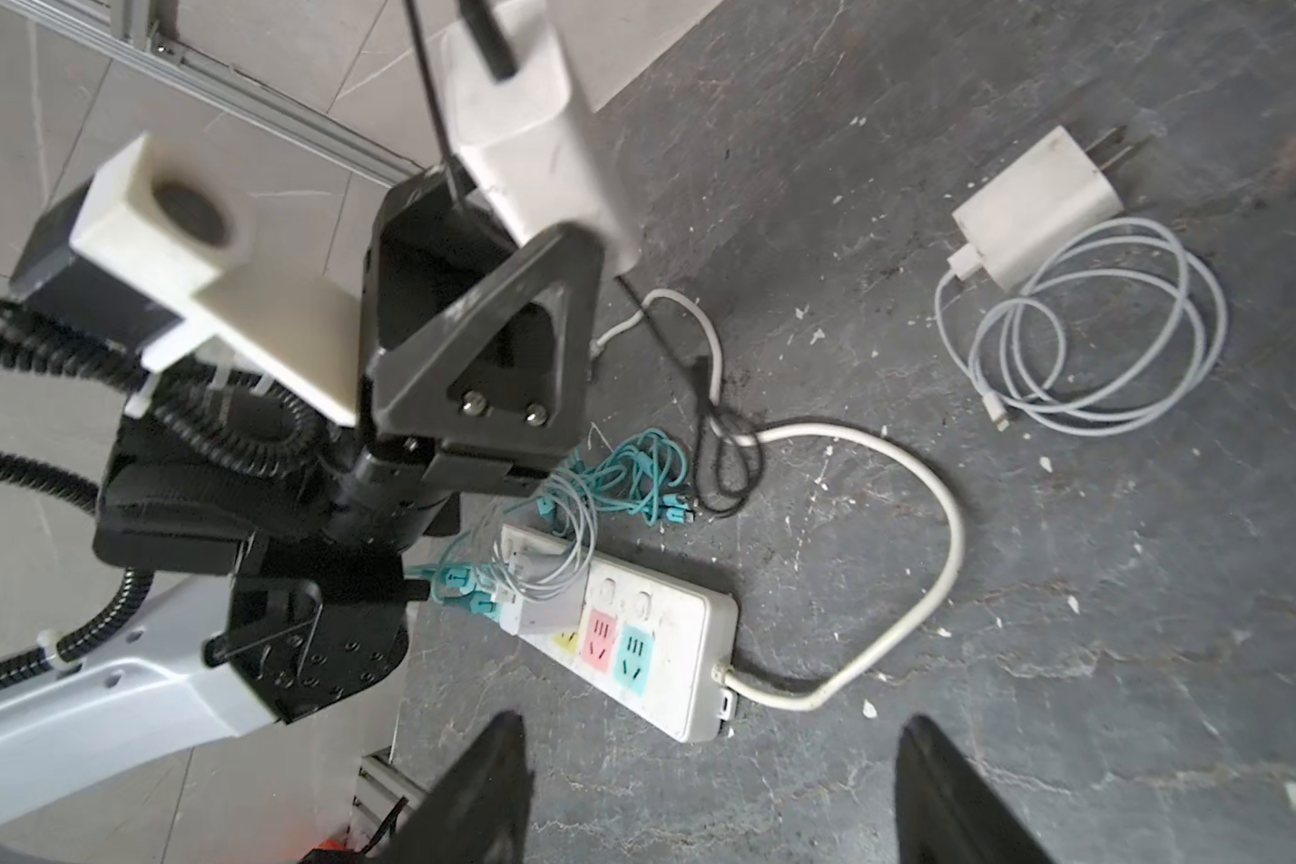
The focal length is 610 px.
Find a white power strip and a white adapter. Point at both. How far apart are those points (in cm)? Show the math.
White power strip: pixel (651, 646), depth ≈ 38.8 cm
White adapter: pixel (524, 135), depth ≈ 14.6 cm
Offset across the image ≈ 21.0 cm
Depth offset = 38.8 − 14.6 = 24.2 cm
Distance = √(offset across the image² + depth offset²) = √(21.0² + 24.2²) = 32.0 cm
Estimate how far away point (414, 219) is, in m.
0.221
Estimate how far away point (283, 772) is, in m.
0.710
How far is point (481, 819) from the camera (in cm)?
7.4
